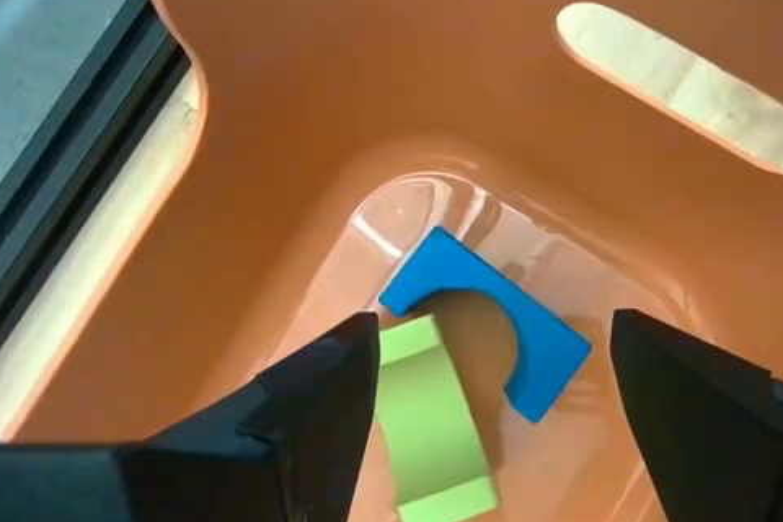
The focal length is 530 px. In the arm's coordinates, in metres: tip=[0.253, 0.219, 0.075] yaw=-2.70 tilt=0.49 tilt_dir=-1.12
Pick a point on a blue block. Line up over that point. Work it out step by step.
Blue block: pixel (446, 268)
Going straight down, the gripper lands at: (479, 337)
Gap right in the picture ≈ -0.011 m
Gap up in the picture ≈ 0.021 m
Picture right, in the arm's axes = (cos(yaw), sin(yaw)) = (cos(-2.70), sin(-2.70)) = (-0.904, -0.427)
Picture up, in the arm's axes = (-sin(yaw), cos(yaw)) = (0.427, -0.904)
Move = gap right * picture right + gap up * picture up = -0.011 * (-0.904, -0.427) + 0.021 * (0.427, -0.904) = (0.019, -0.014) m
Target = tip + move = (0.253, 0.219) + (0.019, -0.014) = (0.272, 0.205) m
Length of the move = sqrt(0.019^2 + (-0.014)^2) = 0.024 m
Lined up before the move (within 0.02 m)? 0.024 >= 0.02, so no
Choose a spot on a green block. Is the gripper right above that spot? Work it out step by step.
Green block: pixel (437, 459)
Going straight down, the gripper lands at: (479, 337)
Gap right in the picture ≈ -0.013 m
Gap up in the picture ≈ -0.037 m
Picture right, in the arm's axes = (cos(yaw), sin(yaw)) = (cos(-2.70), sin(-2.70)) = (-0.904, -0.427)
Picture up, in the arm's axes = (-sin(yaw), cos(yaw)) = (0.427, -0.904)
Move = gap right * picture right + gap up * picture up = -0.013 * (-0.904, -0.427) + (-0.037) * (0.427, -0.904) = (-0.004, 0.039) m
Target = tip + move = (0.253, 0.219) + (-0.004, 0.039) = (0.249, 0.258) m
Length of the move = sqrt((-0.004)^2 + 0.039^2) = 0.039 m
Lined up (within 0.02 m)? 0.039 >= 0.02, so no
